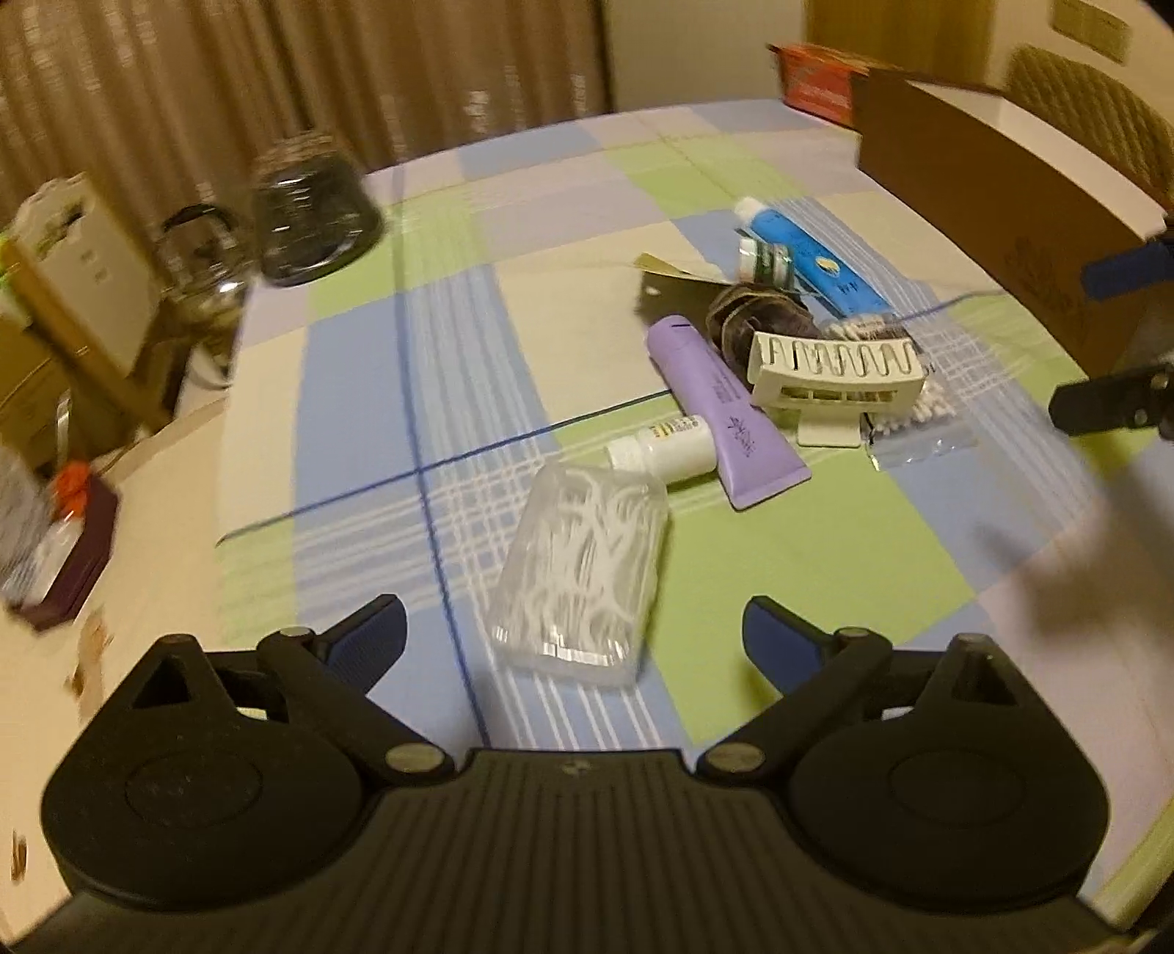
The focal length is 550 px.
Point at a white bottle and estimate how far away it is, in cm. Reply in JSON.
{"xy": [674, 452], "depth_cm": 23.0}
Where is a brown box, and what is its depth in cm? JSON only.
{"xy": [1017, 230], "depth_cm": 28.1}
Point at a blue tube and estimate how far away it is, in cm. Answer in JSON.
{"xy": [845, 293], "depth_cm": 30.5}
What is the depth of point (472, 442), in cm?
27.6
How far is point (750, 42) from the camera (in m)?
0.664
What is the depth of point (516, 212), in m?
0.419
